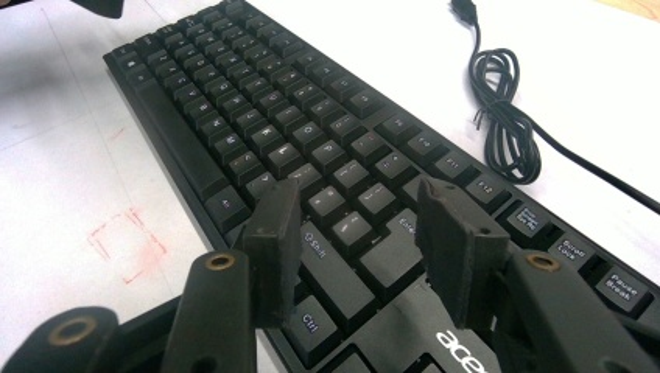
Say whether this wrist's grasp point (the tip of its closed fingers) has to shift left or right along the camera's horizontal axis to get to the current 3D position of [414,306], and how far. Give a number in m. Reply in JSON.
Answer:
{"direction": "right", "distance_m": 0.024}

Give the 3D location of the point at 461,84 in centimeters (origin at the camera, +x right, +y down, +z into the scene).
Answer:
(9.2, -7.1, 23.5)

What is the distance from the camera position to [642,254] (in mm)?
155

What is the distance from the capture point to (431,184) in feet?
0.31

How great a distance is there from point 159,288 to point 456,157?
0.16 meters

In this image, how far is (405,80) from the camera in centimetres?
24.2

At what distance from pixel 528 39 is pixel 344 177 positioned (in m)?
0.21

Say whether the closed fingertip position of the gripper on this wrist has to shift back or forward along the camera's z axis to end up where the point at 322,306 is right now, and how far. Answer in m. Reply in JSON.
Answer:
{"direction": "forward", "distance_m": 0.024}

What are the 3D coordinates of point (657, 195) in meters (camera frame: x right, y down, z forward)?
(0.168, 0.005, 0.173)

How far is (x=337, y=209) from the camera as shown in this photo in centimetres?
15.7

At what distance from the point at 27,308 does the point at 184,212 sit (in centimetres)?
8.2

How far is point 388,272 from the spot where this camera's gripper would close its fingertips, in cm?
4.0

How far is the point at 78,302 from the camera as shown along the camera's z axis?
16.1 centimetres

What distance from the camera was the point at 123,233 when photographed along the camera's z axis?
0.18 m

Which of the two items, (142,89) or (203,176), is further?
(142,89)

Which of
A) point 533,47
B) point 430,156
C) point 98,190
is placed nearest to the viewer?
point 430,156

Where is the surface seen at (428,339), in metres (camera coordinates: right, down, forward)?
(0.037, 0.057, 0.124)

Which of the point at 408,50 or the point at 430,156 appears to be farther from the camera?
the point at 408,50

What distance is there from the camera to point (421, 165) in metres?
0.17

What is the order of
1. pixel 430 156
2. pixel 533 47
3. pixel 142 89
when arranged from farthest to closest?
pixel 533 47 > pixel 142 89 > pixel 430 156

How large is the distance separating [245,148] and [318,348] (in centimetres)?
11.2

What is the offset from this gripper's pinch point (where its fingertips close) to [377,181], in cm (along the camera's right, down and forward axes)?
(1.5, -0.9, 5.6)

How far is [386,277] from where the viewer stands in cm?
13.6

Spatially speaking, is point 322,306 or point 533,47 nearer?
point 322,306

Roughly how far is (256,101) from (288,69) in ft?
0.11

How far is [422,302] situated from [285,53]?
188 mm

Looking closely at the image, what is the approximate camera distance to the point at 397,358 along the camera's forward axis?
0.399 ft
